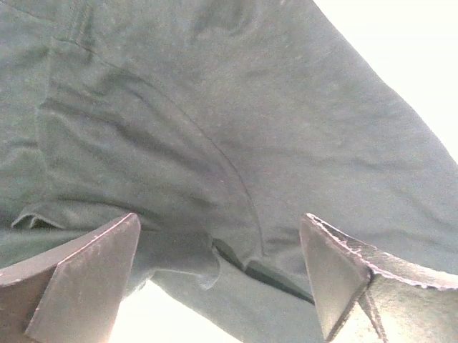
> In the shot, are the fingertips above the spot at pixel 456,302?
Yes.
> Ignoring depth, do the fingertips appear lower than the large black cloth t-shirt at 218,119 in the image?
Yes.
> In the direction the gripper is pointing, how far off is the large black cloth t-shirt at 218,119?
Around 3.7 in.
